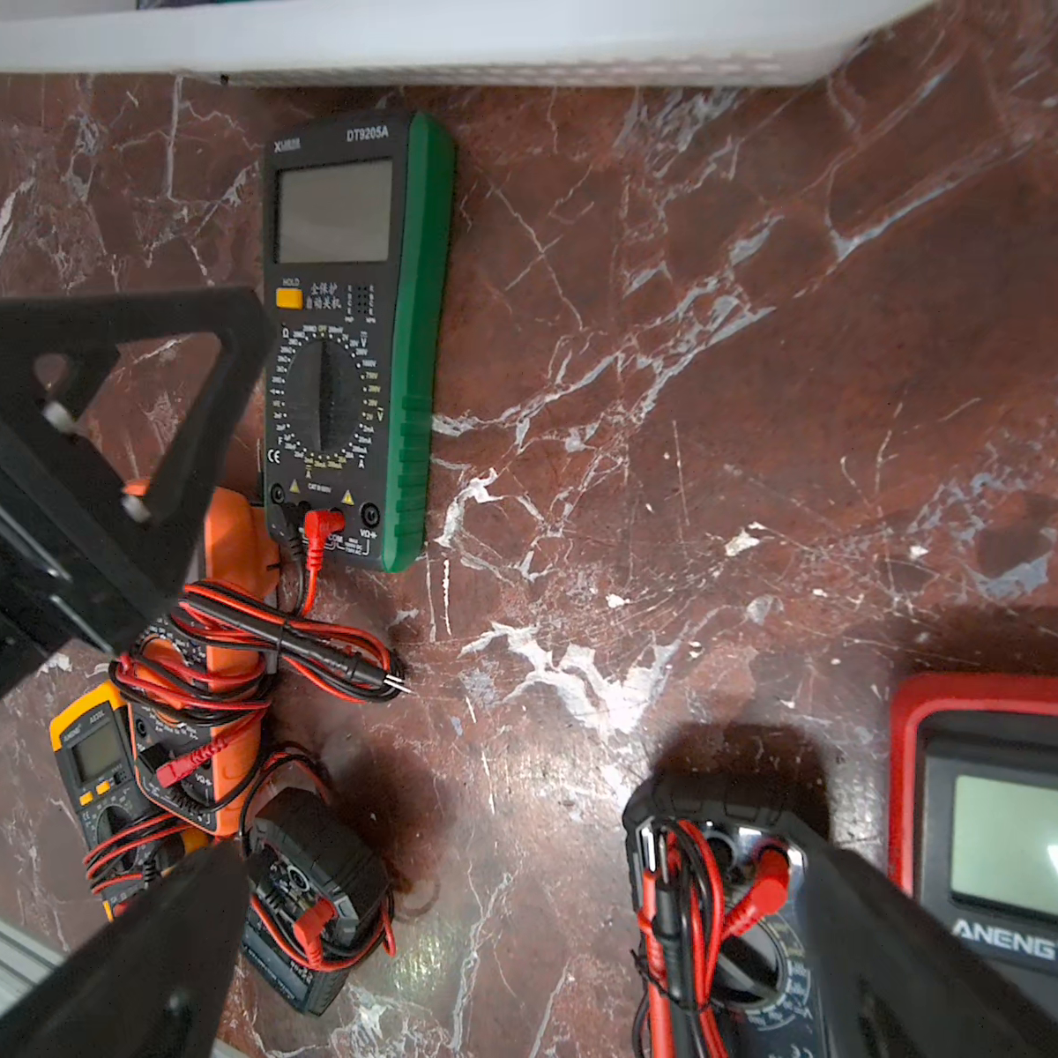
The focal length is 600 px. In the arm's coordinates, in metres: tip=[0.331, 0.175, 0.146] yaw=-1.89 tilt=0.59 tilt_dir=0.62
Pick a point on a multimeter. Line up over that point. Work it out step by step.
Multimeter: at (358, 178)
Where the gripper would land: (702, 635)
Gap right in the picture ≈ -0.132 m
Gap up in the picture ≈ 0.161 m
Picture right, in the arm's axes = (cos(yaw), sin(yaw)) = (cos(-1.89), sin(-1.89)) = (-0.314, -0.949)
Picture up, in the arm's axes = (-sin(yaw), cos(yaw)) = (0.949, -0.314)
Move = gap right × picture right + gap up × picture up = -0.132 × (-0.314, -0.949) + 0.161 × (0.949, -0.314) = (0.194, 0.075) m
Target = tip + move = (0.331, 0.175) + (0.194, 0.075) = (0.525, 0.250) m
Distance to move = √(0.194² + 0.075²) = 0.208 m
Lined up before moving (within 0.02 m)? 0.208 ≥ 0.02, so no
